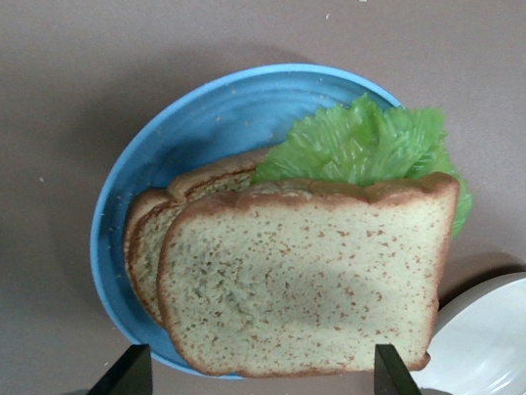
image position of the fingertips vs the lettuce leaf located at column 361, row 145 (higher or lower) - lower
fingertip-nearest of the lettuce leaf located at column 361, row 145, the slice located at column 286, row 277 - the slice
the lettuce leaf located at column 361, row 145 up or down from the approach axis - up
